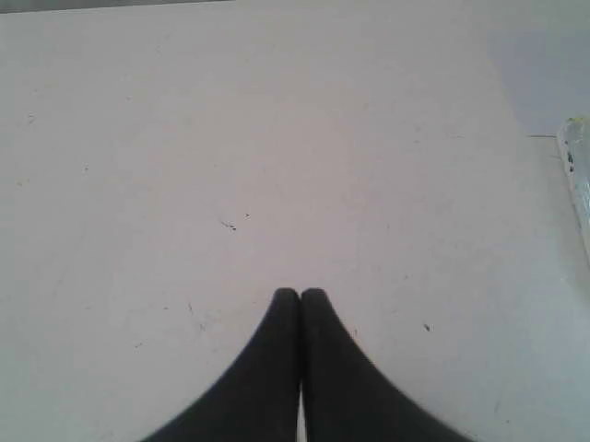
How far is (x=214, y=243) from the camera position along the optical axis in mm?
300

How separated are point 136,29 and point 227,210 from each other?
1.240ft

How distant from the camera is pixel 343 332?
0.091m

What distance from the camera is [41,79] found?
19.19 inches

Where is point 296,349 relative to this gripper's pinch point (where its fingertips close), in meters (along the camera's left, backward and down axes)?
(0.001, 0.030, -0.002)

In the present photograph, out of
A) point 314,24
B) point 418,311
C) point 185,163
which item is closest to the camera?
point 418,311

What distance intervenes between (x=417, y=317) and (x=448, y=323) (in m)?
0.017

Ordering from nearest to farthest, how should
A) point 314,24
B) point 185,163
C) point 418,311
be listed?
1. point 418,311
2. point 185,163
3. point 314,24

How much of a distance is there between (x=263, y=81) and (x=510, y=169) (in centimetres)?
25.3

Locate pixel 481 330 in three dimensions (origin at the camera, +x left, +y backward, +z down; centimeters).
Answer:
(-10.2, -24.8, 7.0)

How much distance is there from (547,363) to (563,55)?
379 mm

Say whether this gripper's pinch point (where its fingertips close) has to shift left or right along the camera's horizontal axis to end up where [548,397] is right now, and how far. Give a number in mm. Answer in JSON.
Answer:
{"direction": "right", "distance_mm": 120}

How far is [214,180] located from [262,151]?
0.052 m

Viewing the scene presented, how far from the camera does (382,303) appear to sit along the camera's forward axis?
0.858 feet

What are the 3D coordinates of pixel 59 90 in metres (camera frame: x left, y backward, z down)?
(0.239, -0.469, -0.113)

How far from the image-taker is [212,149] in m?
0.384

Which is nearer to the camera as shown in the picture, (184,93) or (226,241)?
(226,241)

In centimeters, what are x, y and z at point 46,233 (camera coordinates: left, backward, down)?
(16.8, -31.1, 2.2)

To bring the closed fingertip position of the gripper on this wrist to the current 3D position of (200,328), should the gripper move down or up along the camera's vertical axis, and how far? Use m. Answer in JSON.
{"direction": "down", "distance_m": 0.039}

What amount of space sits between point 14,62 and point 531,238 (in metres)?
0.554

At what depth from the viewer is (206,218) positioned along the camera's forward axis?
0.319 metres

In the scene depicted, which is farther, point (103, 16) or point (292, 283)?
point (103, 16)

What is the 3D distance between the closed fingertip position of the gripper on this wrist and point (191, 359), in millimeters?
139

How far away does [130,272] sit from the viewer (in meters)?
0.283

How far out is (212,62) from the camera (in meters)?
0.510

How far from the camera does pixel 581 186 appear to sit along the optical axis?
320 mm

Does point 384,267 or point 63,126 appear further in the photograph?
point 63,126
